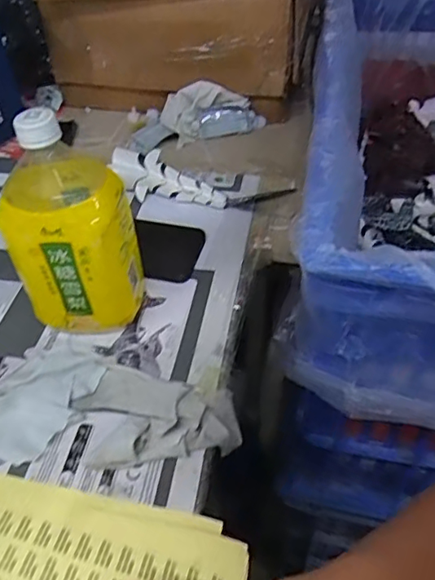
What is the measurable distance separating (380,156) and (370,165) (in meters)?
0.026

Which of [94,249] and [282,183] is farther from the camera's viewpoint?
[282,183]

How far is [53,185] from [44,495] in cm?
24.6

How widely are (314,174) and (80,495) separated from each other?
330 millimetres

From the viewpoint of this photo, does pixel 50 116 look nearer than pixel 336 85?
Yes

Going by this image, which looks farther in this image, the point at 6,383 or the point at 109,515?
the point at 6,383

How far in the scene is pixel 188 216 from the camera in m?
0.625

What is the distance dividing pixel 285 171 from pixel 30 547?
492 millimetres

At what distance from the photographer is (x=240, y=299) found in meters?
0.521

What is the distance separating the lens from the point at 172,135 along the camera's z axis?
2.301 feet

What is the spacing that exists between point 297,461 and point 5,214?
489mm

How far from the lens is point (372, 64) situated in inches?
41.57

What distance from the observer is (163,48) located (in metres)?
0.690

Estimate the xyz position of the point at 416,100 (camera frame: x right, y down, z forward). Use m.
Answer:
(0.403, -0.385, 1.094)

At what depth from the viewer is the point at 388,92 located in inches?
42.78

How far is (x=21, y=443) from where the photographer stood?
41.2 cm

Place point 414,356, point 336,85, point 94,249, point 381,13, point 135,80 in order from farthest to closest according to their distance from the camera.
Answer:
point 381,13 > point 135,80 > point 336,85 > point 414,356 > point 94,249

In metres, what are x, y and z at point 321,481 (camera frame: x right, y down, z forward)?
(0.131, 0.243, 0.711)

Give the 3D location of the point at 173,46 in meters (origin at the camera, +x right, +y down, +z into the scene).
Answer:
(-0.057, -0.320, 0.683)

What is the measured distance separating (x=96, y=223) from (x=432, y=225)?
0.687 m

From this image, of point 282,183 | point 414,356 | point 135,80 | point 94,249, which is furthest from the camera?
point 135,80

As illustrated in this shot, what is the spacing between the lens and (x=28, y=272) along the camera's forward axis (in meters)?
0.428

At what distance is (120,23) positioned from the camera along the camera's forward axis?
67.8 cm
